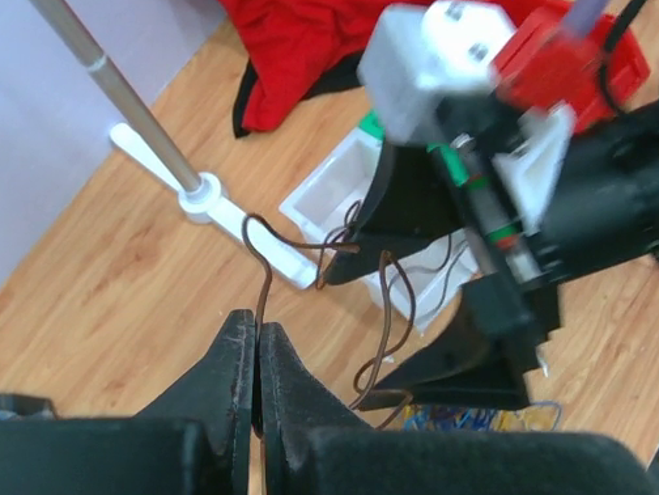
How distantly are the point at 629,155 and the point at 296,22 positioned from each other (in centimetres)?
57.9

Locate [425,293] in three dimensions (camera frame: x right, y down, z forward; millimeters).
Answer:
(88, 44, 546)

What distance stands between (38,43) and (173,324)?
1.163 ft

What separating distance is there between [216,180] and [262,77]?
0.147m

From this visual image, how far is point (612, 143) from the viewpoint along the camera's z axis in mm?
225

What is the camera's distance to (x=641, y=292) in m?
0.555

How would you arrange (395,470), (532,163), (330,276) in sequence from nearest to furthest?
(395,470) → (532,163) → (330,276)

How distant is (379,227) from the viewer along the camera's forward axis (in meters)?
0.293

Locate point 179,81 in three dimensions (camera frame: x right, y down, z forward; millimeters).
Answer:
(-216, -237, 793)

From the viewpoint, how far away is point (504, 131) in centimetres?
17.9

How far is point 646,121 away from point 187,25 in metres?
0.694

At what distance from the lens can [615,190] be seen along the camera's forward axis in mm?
220

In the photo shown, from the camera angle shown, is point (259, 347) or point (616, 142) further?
point (616, 142)

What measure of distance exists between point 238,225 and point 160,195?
0.138 metres

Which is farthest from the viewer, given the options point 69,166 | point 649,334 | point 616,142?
point 69,166

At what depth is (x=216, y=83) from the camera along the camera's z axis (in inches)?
30.65

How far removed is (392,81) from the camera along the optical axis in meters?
0.180

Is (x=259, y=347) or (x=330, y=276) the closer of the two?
(x=259, y=347)

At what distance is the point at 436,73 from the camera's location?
0.540ft

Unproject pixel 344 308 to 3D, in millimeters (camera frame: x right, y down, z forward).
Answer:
(14, 64, 601)

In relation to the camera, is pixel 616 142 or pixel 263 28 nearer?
pixel 616 142

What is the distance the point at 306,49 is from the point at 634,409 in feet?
1.720

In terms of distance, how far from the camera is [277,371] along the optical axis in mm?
102
